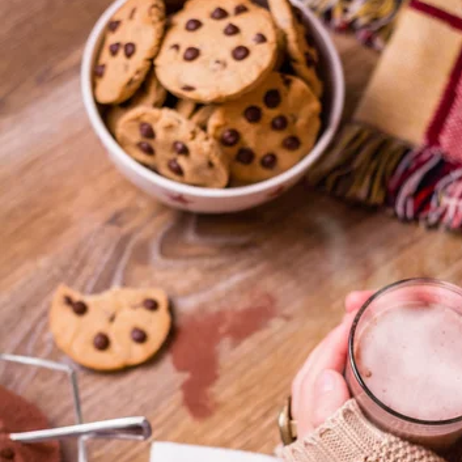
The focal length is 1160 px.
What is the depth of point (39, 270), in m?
0.724
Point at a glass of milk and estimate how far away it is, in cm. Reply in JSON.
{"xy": [424, 360], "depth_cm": 59.7}
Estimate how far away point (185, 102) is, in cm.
66.3
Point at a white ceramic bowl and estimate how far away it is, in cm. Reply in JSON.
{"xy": [215, 194], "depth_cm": 67.2}
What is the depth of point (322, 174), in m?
0.740
